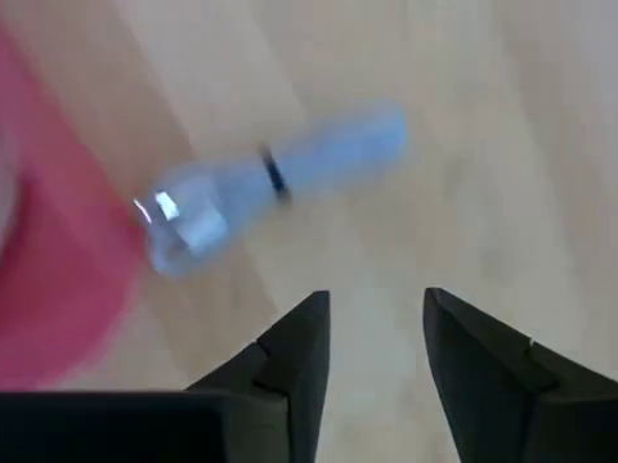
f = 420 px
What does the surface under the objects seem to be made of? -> It seems to be made of light-coloured wood.
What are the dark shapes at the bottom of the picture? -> They are the black fingers of a gripper.
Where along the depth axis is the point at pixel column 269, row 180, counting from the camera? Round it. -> 7 inches.
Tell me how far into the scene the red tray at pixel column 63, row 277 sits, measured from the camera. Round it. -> 7 inches.
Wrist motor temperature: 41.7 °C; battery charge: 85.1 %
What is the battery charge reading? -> The battery charge is 85.1 %.
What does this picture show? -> A blurry pale blue object with a dark band around it lies on a light wooden surface beside a pinkish-red item, with black gripper fingers in the foreground.
